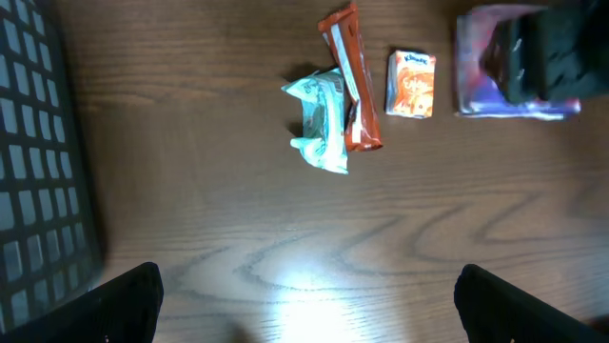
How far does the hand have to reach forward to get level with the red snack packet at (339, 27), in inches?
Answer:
13.0 in
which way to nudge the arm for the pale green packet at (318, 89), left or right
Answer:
right
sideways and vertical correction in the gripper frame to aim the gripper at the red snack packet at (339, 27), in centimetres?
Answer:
3.7 cm to the right, 6.6 cm up
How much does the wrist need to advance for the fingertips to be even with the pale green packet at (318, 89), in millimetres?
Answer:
270 mm
